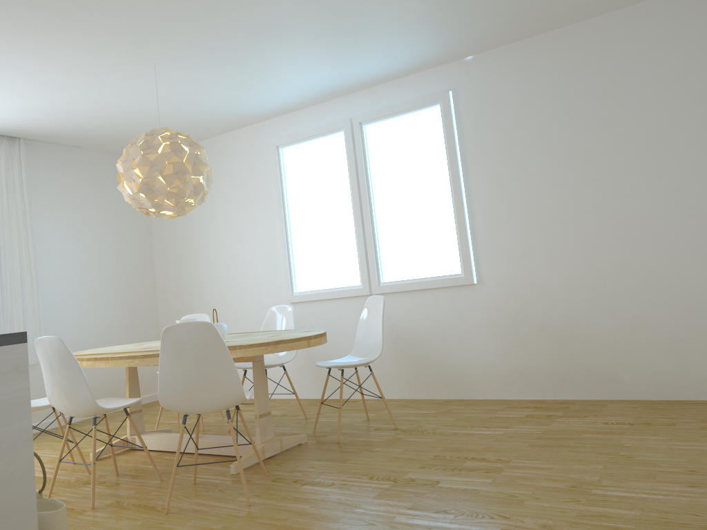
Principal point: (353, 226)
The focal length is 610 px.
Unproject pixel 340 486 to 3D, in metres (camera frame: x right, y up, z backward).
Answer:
(-0.06, -1.30, -3.04)

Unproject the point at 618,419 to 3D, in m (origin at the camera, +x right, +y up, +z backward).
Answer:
(1.62, -1.18, -3.73)

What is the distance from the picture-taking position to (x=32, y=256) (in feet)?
18.5

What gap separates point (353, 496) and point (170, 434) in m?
1.92

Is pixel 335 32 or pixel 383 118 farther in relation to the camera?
pixel 383 118

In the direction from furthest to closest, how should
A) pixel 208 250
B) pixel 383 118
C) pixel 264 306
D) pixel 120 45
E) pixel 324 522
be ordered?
pixel 208 250, pixel 264 306, pixel 383 118, pixel 120 45, pixel 324 522

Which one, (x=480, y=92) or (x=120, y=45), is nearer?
(x=120, y=45)

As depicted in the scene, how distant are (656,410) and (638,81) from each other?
86.3 inches

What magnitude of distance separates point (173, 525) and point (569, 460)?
1.92 meters

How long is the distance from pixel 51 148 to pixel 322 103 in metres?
2.75

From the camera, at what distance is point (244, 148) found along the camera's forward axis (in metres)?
6.18

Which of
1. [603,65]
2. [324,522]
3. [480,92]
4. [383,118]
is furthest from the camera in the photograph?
[383,118]

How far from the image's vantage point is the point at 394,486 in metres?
2.96

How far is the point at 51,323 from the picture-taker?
578cm

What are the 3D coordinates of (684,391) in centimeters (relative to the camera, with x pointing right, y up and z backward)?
(218, -109, -402)

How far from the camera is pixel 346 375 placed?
5.45 meters

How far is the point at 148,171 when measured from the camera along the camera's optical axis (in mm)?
3952

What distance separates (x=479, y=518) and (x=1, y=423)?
1808mm

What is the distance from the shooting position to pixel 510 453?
10.8ft

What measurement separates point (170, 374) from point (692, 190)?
3.43 metres

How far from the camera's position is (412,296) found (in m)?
5.12

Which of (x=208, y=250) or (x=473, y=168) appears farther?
(x=208, y=250)

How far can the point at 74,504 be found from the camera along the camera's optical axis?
3252 mm
